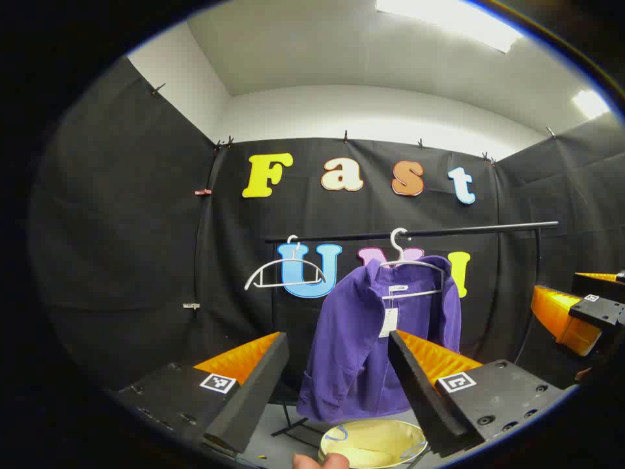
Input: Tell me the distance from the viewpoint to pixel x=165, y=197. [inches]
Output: 32.3 inches.
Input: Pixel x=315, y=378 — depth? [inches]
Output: 16.2 inches.
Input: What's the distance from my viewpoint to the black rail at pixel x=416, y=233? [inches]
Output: 18.9 inches.
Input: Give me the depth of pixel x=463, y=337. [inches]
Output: 34.9 inches.
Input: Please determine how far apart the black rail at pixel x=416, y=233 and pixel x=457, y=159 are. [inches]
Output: 44.1 inches.
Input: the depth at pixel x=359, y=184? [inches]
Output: 44.4 inches.
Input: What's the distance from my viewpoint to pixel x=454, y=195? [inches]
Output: 41.3 inches.
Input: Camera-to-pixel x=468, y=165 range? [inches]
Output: 42.3 inches.
